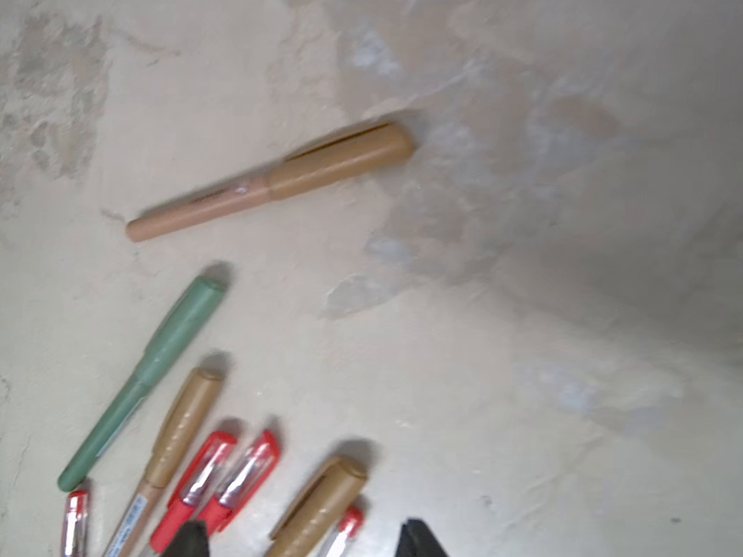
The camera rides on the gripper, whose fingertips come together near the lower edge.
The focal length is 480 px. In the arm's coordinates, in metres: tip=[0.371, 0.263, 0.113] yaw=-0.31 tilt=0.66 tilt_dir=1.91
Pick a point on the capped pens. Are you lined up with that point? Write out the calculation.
Capped pens: at (148, 371)
Spot straight below the gripper: (404, 436)
Gap right in the picture ≈ -0.115 m
Gap up in the picture ≈ 0.019 m
Picture right, in the arm's axes = (cos(yaw), sin(yaw)) = (cos(-0.31), sin(-0.31)) = (0.952, -0.305)
Picture up, in the arm's axes = (-sin(yaw), cos(yaw)) = (0.305, 0.952)
Move = gap right × picture right + gap up × picture up = -0.115 × (0.952, -0.305) + 0.019 × (0.305, 0.952) = (-0.104, 0.053) m
New position = tip + move = (0.371, 0.263) + (-0.104, 0.053) = (0.267, 0.316) m
Length of the move = √((-0.104)² + 0.053²) = 0.117 m
Lined up (within 0.02 m)? 0.117 ≥ 0.02, so no
